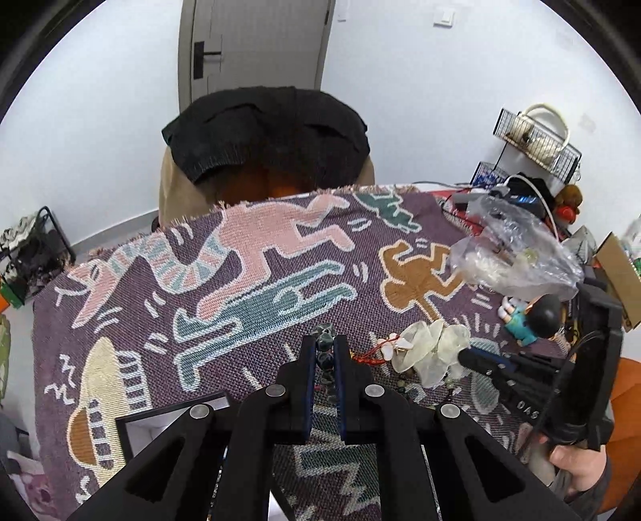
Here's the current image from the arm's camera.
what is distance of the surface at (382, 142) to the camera roughly 1.052 meters
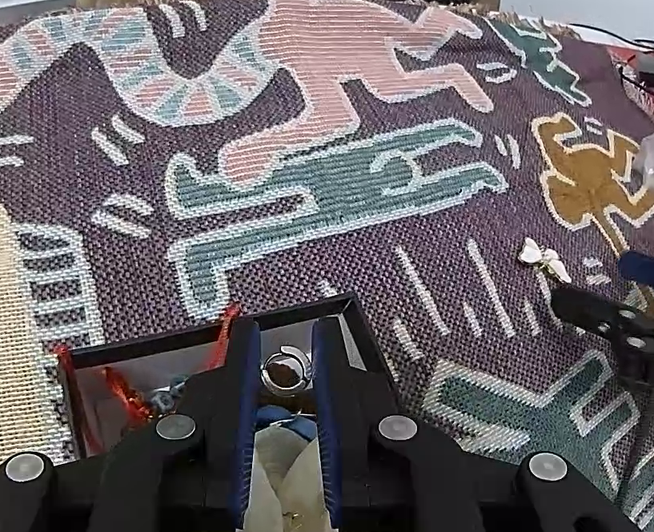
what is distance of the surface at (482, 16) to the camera roughly 0.421 meters
